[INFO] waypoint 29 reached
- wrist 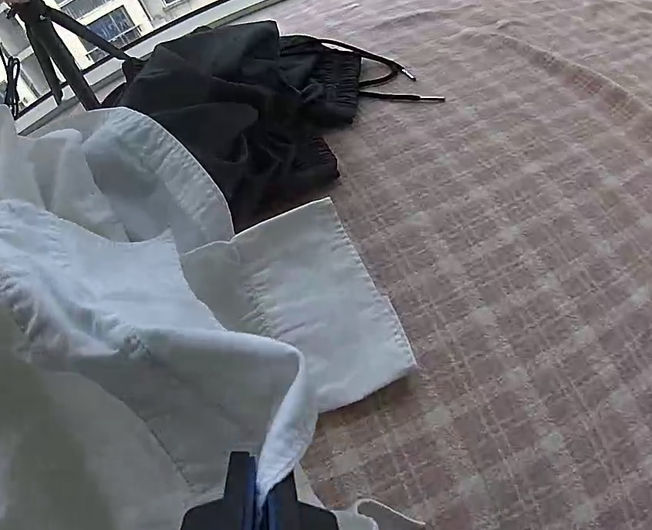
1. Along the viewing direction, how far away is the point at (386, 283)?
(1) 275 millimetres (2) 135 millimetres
(1)
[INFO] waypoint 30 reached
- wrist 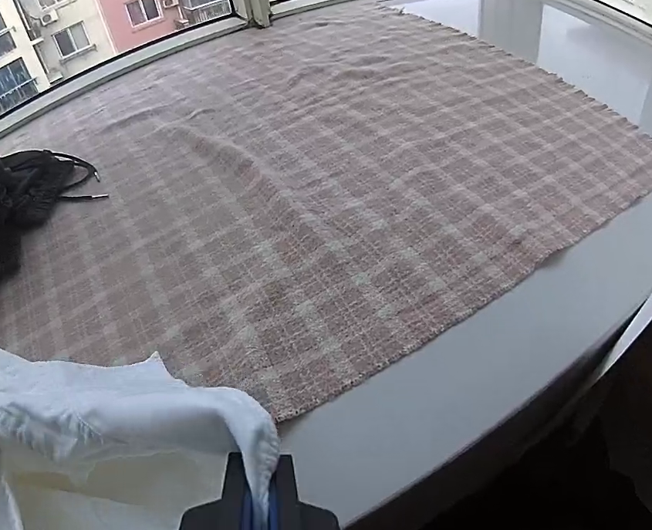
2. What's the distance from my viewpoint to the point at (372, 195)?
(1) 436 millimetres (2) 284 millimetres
(1)
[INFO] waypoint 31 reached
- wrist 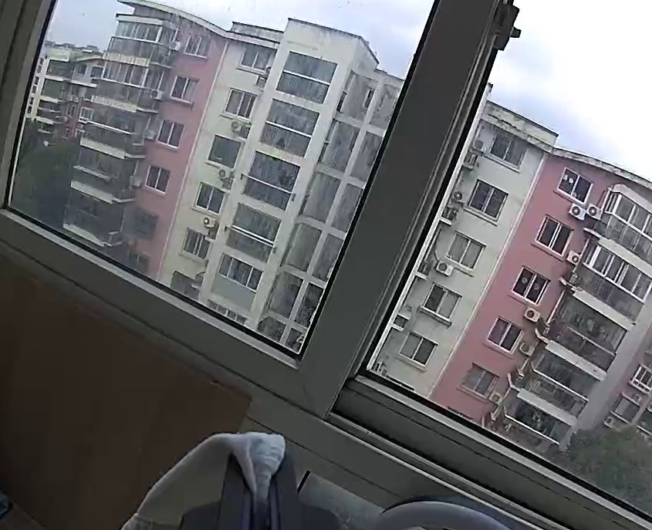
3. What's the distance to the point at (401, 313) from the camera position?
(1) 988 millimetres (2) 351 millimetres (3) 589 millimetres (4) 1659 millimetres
(3)
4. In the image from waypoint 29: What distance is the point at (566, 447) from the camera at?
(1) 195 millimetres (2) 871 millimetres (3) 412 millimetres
(1)
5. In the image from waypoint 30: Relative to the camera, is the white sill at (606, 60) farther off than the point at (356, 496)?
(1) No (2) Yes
(2)
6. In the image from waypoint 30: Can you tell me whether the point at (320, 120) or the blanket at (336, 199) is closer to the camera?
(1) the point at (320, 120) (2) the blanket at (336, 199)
(2)
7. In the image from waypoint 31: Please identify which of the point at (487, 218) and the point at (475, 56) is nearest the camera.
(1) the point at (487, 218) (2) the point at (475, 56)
(2)
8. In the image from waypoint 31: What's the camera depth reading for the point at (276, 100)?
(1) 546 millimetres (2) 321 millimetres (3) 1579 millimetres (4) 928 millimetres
(1)
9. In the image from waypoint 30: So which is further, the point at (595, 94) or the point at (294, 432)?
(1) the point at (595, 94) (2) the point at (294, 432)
(1)
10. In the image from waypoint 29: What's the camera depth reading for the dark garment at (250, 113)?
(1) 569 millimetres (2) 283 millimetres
(2)
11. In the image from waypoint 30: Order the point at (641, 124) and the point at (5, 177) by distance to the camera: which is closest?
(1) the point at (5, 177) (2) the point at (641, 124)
(1)
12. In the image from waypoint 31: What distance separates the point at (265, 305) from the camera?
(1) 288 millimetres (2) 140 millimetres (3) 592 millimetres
(3)
